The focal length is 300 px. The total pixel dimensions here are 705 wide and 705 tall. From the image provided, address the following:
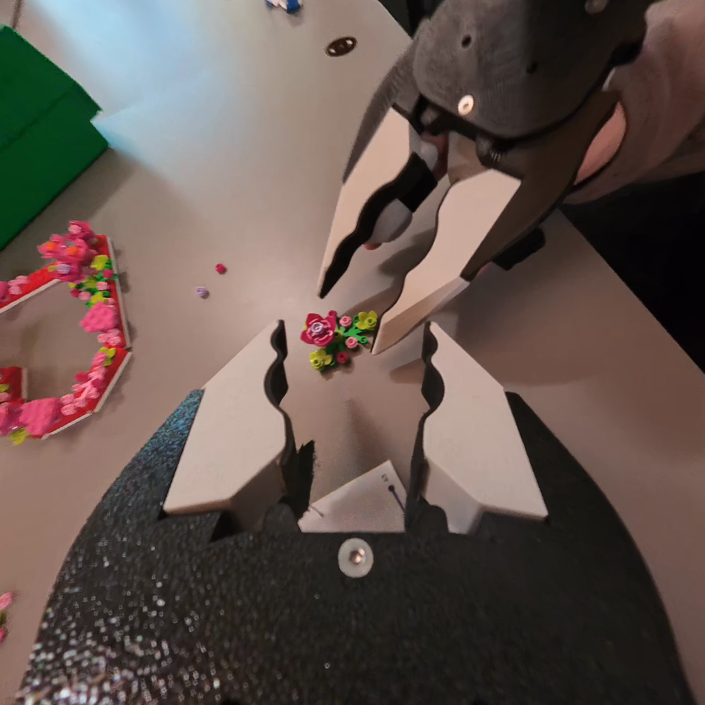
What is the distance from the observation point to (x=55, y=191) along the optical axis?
322 millimetres

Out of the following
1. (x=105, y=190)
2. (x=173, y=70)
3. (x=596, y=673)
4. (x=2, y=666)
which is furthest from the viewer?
(x=173, y=70)

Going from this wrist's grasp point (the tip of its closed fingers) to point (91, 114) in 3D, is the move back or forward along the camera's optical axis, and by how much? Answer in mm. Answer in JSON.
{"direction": "forward", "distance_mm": 161}

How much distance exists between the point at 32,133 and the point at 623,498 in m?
0.54

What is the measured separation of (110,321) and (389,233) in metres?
0.22

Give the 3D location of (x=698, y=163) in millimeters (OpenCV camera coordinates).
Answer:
(180, -98, 153)

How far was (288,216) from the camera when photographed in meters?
0.25

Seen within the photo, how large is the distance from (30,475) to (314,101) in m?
0.40

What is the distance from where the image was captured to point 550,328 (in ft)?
0.58

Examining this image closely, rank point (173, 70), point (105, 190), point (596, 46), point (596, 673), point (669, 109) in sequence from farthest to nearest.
point (173, 70) > point (105, 190) > point (669, 109) > point (596, 46) > point (596, 673)

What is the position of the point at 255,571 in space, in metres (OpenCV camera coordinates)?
(-0.016, 0.035, 0.048)

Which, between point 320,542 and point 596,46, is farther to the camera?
point 596,46

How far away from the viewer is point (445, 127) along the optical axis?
5.39 inches

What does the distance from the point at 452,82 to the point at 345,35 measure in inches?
12.57

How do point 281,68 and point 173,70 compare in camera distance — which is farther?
point 173,70

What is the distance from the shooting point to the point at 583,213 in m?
0.20

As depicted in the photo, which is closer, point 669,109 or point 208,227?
point 669,109

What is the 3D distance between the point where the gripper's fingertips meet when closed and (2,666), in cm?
28.1

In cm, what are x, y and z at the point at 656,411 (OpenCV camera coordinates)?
(15.6, 3.0, 15.2)

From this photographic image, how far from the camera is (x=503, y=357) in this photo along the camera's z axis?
17.6 centimetres

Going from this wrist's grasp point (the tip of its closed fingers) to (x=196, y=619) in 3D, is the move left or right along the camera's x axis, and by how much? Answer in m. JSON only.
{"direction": "left", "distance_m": 0.023}

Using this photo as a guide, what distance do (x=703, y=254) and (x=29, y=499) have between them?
1.483ft

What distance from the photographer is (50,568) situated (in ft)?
0.60

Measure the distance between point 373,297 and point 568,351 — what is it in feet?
0.40

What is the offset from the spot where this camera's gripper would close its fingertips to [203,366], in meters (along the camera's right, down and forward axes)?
(-0.108, 0.025, 0.062)

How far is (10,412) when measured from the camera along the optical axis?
204mm

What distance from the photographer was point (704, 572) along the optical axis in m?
0.13
